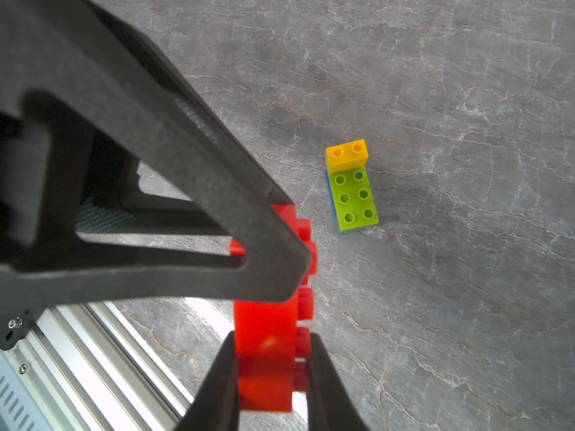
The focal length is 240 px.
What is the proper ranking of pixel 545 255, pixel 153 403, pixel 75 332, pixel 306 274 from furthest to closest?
1. pixel 75 332
2. pixel 153 403
3. pixel 545 255
4. pixel 306 274

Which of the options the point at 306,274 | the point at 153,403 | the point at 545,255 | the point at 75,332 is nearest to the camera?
the point at 306,274

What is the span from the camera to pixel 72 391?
0.861 ft

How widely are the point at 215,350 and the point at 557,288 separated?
1.045ft

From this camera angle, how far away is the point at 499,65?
0.268 metres

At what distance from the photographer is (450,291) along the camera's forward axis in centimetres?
23.7

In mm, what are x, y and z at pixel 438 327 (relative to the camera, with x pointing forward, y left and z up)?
(233, -136, -95)

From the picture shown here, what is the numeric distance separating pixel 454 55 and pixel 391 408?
0.340 metres

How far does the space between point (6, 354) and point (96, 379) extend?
0.130 m

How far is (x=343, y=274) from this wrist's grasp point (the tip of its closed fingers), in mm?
166

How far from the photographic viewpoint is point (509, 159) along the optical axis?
0.251 m

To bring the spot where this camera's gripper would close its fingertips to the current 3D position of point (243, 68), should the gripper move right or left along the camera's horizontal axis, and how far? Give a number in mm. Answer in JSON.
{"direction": "left", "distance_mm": 52}

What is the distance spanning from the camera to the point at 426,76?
276 millimetres

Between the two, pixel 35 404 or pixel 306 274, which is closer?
pixel 306 274

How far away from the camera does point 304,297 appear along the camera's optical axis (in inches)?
3.16

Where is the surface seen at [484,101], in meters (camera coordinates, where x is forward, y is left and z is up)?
(0.263, -0.204, 0.111)

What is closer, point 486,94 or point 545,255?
point 545,255

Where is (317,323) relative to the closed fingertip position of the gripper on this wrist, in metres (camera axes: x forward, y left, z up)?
(0.149, -0.034, -0.051)

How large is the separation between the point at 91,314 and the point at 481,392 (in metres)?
0.405

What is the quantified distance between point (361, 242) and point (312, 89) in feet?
0.575

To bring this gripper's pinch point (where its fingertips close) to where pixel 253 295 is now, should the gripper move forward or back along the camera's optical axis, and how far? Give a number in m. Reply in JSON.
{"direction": "back", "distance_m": 0.034}

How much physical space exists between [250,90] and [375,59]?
5.93 inches

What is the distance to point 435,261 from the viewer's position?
243 mm

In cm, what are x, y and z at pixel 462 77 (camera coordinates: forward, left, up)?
(27.1, -18.7, 13.8)

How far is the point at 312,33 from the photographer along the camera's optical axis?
0.304 meters

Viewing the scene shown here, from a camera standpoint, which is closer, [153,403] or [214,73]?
[153,403]

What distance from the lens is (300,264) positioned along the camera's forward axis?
63 mm
